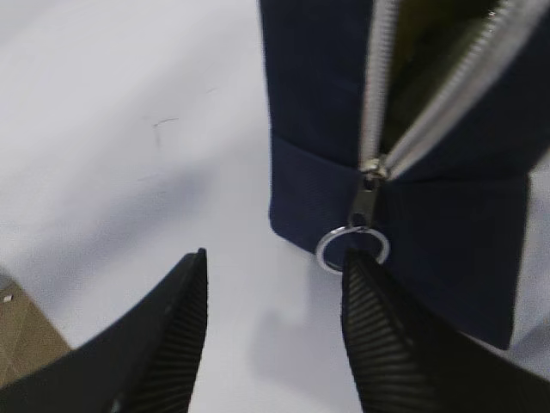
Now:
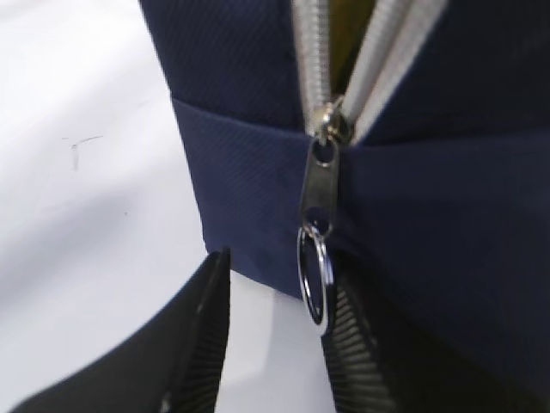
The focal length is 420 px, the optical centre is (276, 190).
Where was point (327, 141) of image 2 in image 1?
[372, 178]
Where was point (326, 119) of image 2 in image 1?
[372, 166]
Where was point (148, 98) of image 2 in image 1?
[214, 85]
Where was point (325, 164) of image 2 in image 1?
[368, 190]
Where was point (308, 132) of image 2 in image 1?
[360, 170]
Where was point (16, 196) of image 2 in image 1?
[113, 165]
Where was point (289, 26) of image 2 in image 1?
[358, 114]
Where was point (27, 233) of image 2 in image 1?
[126, 196]
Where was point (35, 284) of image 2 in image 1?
[136, 236]
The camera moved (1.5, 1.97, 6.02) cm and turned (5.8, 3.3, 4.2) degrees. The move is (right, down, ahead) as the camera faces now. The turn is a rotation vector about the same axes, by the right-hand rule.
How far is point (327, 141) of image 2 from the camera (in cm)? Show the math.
Same point in image 1: (372, 178)
Lens distortion: small
Without the rotation = (372, 178) rotated by (-5.8, -3.3, -4.2) degrees = (347, 214)
Disparity in y = 214 − 141 = 73 px
Pixels from centre = 214 − 190 = 24 px
Depth = (focal length × move down − pixels from centre × move ahead) ÷ disparity = (420 × 1.97 − 24 × 6.02) ÷ 73 = (827.4 − 144.48) ÷ 73 = 682.92 ÷ 73 = 9.4 cm
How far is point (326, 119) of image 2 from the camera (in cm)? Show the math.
Same point in image 1: (372, 166)
Lens distortion: small
Without the rotation = (372, 166) rotated by (-5.8, -3.3, -4.2) degrees = (346, 203)
Disparity in y = 203 − 119 = 84 px
Pixels from centre = 203 − 190 = 13 px
Depth = (focal length × move down − pixels from centre × move ahead) ÷ disparity = (420 × 1.97 − 13 × 6.02) ÷ 84 = (827.4 − 78.26) ÷ 84 = 749.14 ÷ 84 = 8.9 cm
